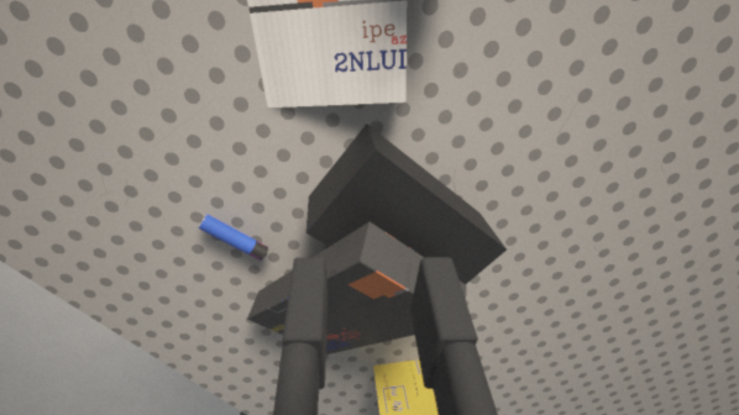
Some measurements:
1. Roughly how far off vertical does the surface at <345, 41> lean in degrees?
about 79 degrees
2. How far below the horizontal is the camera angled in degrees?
about 60 degrees
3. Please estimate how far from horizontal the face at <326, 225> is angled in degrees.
about 0 degrees
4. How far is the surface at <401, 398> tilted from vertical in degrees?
about 0 degrees
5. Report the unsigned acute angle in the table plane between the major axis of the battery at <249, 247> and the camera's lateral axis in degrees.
about 39 degrees
